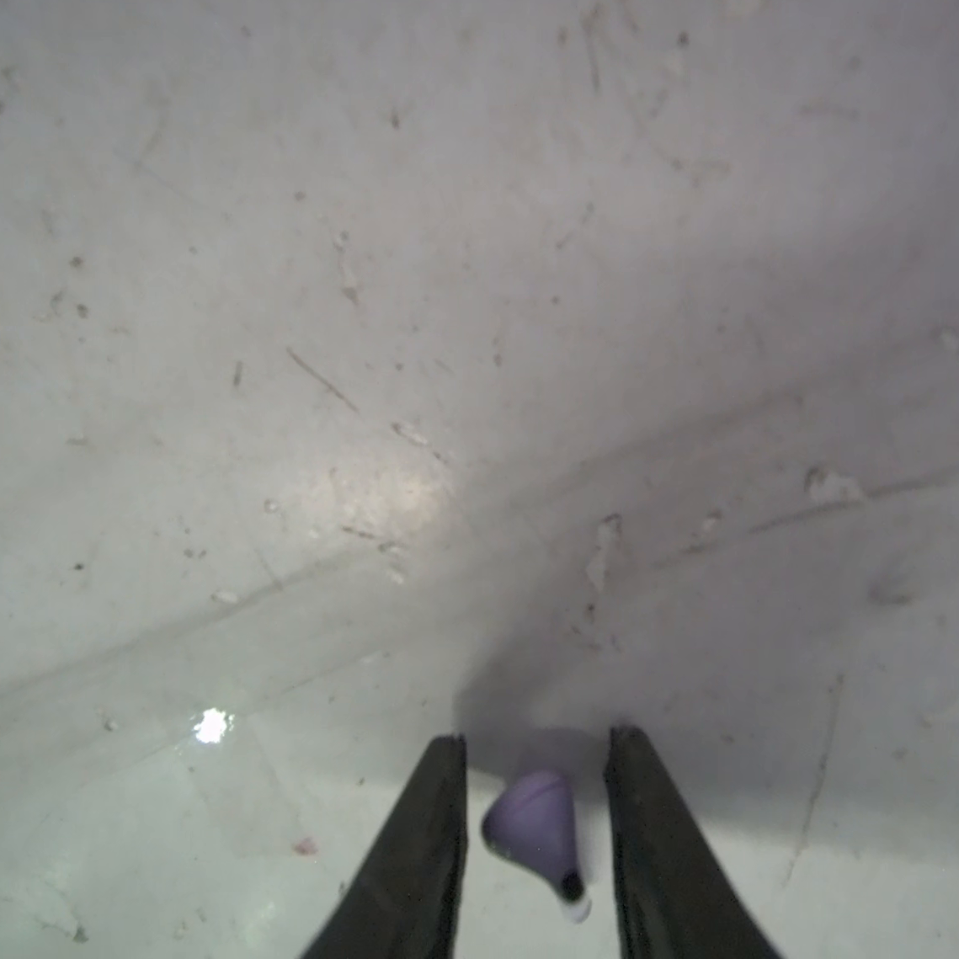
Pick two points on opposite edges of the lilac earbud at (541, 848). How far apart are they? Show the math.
Physical span ≈ 1.3 cm
Opposite edges: (500, 856), (576, 843)
Span in pixels = √((576 - 500)² + (856 - 843)²) = 77 px
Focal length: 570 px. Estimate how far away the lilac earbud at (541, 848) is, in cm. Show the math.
Distance = focal length × physical span / span in pixels = 570 × 1.3 / 77 = 9.6 cm
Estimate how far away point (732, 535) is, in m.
0.082
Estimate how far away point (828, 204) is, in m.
0.067
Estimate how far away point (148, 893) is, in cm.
12.5
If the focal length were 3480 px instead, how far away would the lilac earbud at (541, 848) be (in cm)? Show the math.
Distance = focal length × physical span / span in pixels = 3480 × 1.3 / 77 = 58.8 cm
